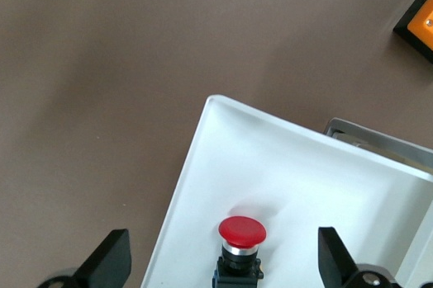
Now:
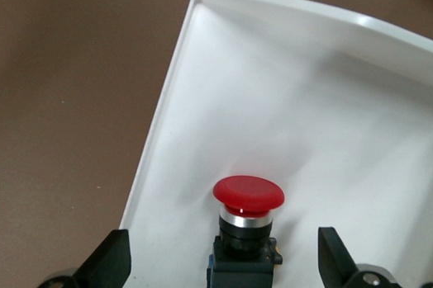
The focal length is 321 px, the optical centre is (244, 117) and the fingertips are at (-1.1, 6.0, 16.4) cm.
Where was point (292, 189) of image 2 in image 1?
[272, 227]
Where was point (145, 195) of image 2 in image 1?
[171, 227]
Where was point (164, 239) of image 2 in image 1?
[183, 258]
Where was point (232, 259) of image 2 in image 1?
[230, 275]
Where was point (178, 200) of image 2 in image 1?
[194, 231]
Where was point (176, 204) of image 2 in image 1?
[192, 234]
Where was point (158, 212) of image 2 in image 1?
[179, 239]
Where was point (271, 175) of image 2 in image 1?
[257, 217]
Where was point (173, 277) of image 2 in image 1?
[188, 284]
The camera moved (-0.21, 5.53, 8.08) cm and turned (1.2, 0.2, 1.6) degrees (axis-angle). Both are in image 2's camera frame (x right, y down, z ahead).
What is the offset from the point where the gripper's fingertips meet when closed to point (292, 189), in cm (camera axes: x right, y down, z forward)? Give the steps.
In image 1: (272, 227)
Lens distortion: small
Without the rotation = (272, 227) rotated by (-1.2, -0.2, -1.6) degrees = (274, 234)
Shift in y = 234 - 189 = 45 px
Pixels from centre = 234 - 117 = 117 px
Depth = (focal length * move down - pixels from centre * move ahead) / shift = (321 * 5.53 - 117 * 8.08) / 45 = (1775.13 - 945.36) / 45 = 829.77 / 45 = 18.4 cm
Right of the camera = (x - centre x) * depth / focal length = (292 - 244) * 18.4 / 321 = 2.8 cm
Down from the camera = (y - centre y) * depth / focal length = (189 - 117) * 18.4 / 321 = 4.1 cm
Offset = (right, down, depth) - fingertips = (2.8, 4.1, 18.4) - (-1.1, 6.0, 16.4) = (3.9, -1.9, 2.0) cm
Between the fingers? no
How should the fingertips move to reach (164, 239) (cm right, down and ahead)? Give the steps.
In image 1: (183, 258)
Lens distortion: small
Without the rotation = (183, 258) rotated by (-1.2, -0.2, -1.6) degrees = (185, 268)
Shift in y = 268 - 239 = 29 px
Pixels from centre = 268 - 117 = 151 px
Depth = (focal length * move down - pixels from centre * move ahead) / shift = (321 * 5.53 - 151 * 8.08) / 29 = (1775.13 - 1220.08) / 29 = 555.05 / 29 = 19.1 cm
Right of the camera = (x - centre x) * depth / focal length = (164 - 244) * 19.1 / 321 = -4.8 cm
Down from the camera = (y - centre y) * depth / focal length = (239 - 117) * 19.1 / 321 = 7.3 cm
Offset = (right, down, depth) - fingertips = (-4.8, 7.3, 19.1) - (-1.1, 6.0, 16.4) = (-3.7, 1.3, 2.7) cm
Between the fingers? no
